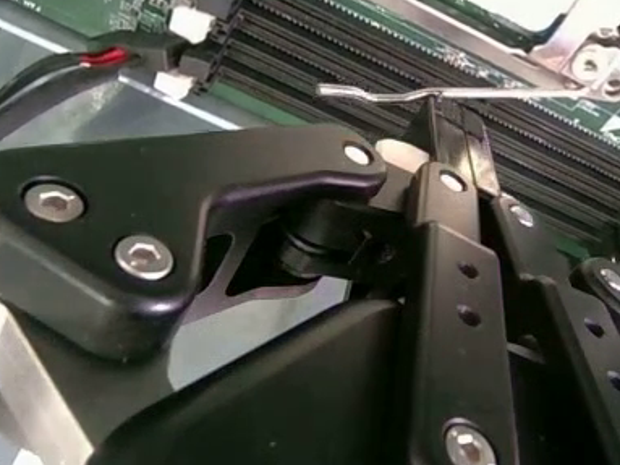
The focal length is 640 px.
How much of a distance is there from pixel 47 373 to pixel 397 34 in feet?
0.410

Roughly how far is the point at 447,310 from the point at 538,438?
0.019 m

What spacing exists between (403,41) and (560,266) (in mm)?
81

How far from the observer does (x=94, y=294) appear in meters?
0.071

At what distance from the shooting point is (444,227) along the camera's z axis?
100 mm

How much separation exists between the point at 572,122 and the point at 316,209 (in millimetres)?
100

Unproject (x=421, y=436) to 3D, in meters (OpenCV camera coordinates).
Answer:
(0.011, 0.020, 0.064)

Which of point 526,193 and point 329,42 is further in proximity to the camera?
point 526,193

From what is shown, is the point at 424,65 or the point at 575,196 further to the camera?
the point at 575,196

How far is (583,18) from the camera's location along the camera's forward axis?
0.463 feet

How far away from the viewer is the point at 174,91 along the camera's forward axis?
17.4 cm

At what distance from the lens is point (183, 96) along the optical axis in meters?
0.176

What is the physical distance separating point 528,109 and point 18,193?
136mm

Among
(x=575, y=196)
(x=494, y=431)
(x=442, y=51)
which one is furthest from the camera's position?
(x=575, y=196)

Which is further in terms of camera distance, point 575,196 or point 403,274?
point 575,196

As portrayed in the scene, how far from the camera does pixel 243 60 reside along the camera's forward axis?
0.591ft

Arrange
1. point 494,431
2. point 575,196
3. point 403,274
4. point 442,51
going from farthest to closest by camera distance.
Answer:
point 575,196, point 442,51, point 403,274, point 494,431

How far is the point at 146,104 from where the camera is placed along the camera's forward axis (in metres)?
0.189

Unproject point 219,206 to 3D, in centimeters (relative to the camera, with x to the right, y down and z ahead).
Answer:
(-1.2, -0.4, 9.1)

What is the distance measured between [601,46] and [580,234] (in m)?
0.070

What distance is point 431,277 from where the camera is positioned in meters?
0.087

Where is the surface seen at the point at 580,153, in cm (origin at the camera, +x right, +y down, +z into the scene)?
(7.7, -2.2, 17.4)

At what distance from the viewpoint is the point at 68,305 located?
0.239 ft
